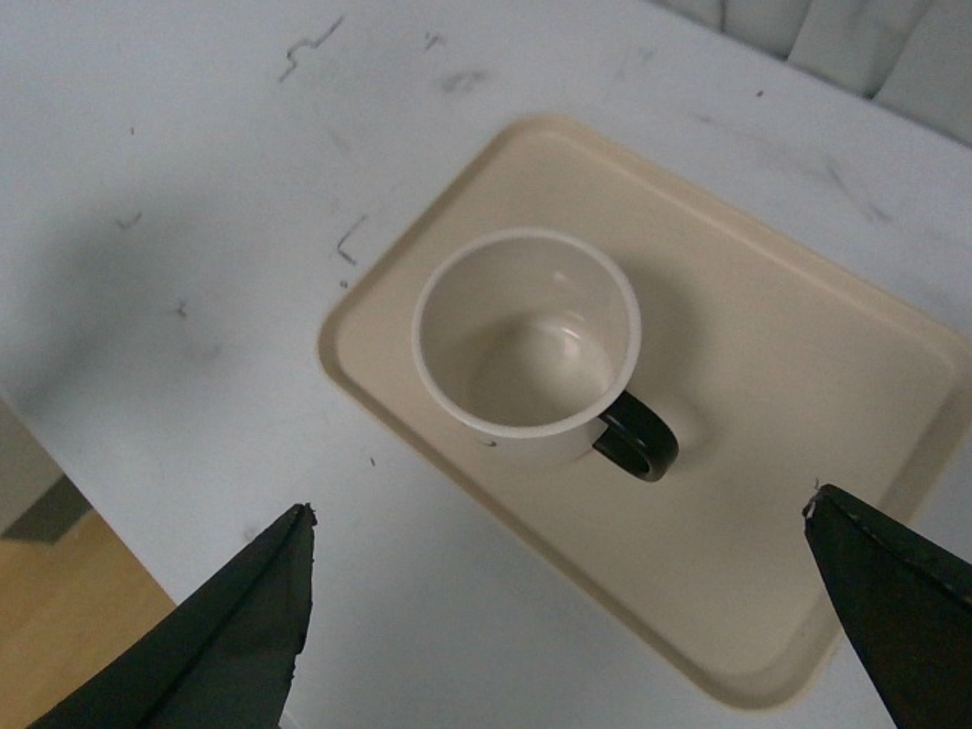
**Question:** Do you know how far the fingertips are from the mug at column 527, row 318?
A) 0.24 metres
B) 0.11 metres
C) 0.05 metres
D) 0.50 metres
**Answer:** A)

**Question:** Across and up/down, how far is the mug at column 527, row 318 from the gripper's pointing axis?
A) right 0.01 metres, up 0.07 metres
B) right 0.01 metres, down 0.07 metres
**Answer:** B)

